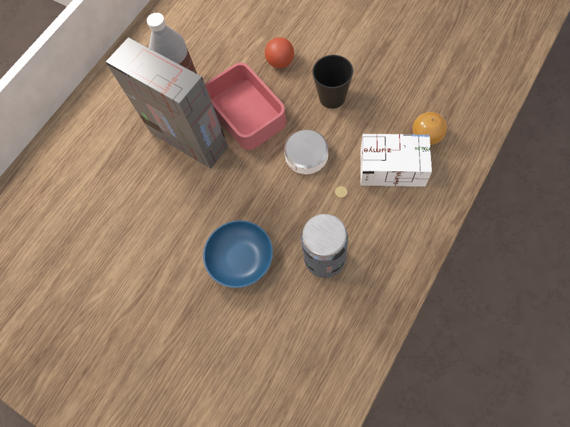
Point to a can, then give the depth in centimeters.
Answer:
(306, 151), 94.5 centimeters

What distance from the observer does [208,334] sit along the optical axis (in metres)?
0.866

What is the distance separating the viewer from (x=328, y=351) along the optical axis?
83.9 centimetres

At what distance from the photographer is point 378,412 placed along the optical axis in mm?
1413

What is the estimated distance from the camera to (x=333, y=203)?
939mm

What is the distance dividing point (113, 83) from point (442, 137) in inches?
27.77

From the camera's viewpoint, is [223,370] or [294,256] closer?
[223,370]

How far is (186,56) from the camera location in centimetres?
93.7

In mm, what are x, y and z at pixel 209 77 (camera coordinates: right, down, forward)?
(-165, -294, 1071)

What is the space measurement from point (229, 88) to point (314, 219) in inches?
16.47

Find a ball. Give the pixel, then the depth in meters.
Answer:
[279,53], 1.012 meters

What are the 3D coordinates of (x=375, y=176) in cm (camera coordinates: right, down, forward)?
(16.6, -6.8, 90.9)

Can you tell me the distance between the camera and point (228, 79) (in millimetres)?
1032

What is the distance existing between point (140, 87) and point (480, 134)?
0.643 m

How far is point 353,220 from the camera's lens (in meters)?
0.923

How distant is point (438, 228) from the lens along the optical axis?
0.904m

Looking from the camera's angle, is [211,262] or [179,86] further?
[211,262]

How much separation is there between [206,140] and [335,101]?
27.0 cm

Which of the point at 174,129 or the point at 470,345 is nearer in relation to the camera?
the point at 174,129
